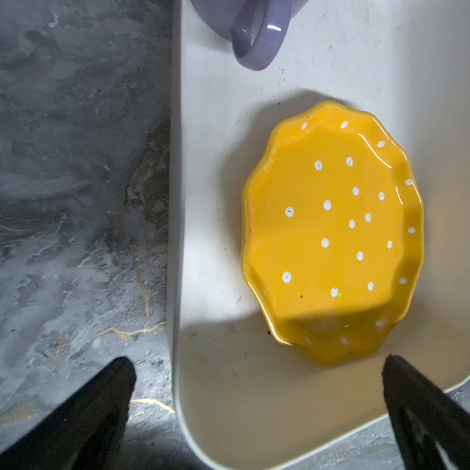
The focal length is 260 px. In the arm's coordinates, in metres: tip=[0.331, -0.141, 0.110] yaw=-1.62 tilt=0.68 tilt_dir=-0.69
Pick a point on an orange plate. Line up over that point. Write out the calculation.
Orange plate: at (333, 204)
Spot straight below the gripper: (194, 309)
Offset right in the image ≈ 0.109 m
Offset up in the image ≈ 0.072 m
Image right, in the arm's axes = (cos(yaw), sin(yaw)) = (cos(-1.62), sin(-1.62)) = (-0.049, -0.999)
Image up, in the arm's axes = (-sin(yaw), cos(yaw)) = (0.999, -0.049)
Move = offset right · image right + offset up · image up = 0.109 · (-0.049, -0.999) + 0.072 · (0.999, -0.049) = (0.067, -0.112) m
New position = tip + move = (0.331, -0.141) + (0.067, -0.112) = (0.398, -0.253) m
Distance to move = √(0.067² + (-0.112)²) = 0.131 m
Lined up already (within 0.02 m)? 0.131 ≥ 0.02, so no
